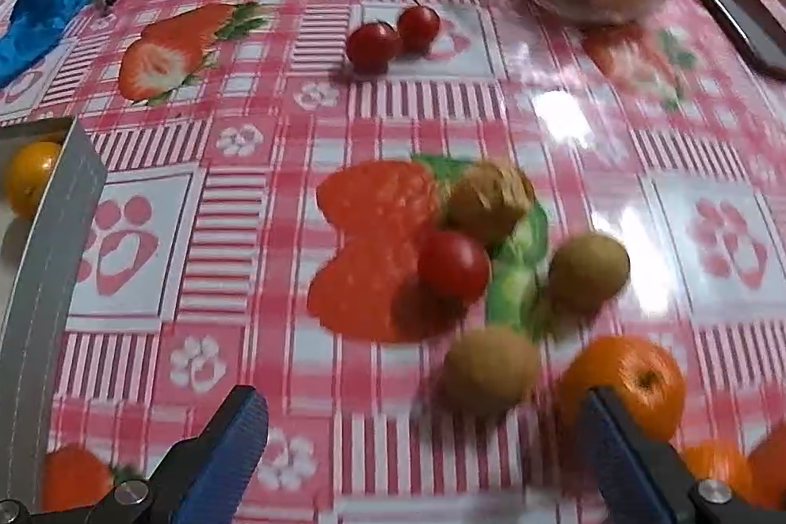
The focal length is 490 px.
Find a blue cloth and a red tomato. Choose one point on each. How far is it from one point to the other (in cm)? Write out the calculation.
Blue cloth: at (38, 18), depth ≈ 22.0 cm
Red tomato: at (453, 264), depth ≈ 14.4 cm
Offset across the image ≈ 31.6 cm
Depth offset = 22.0 - 14.4 = 7.6 cm
Straight-line distance = √(offset across the image² + depth offset²) = √(31.6² + 7.6²) = 32.5 cm
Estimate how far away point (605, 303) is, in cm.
15.0
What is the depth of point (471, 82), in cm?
21.0
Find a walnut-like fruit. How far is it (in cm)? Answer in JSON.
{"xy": [489, 200], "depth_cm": 15.0}
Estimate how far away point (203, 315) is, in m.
0.149
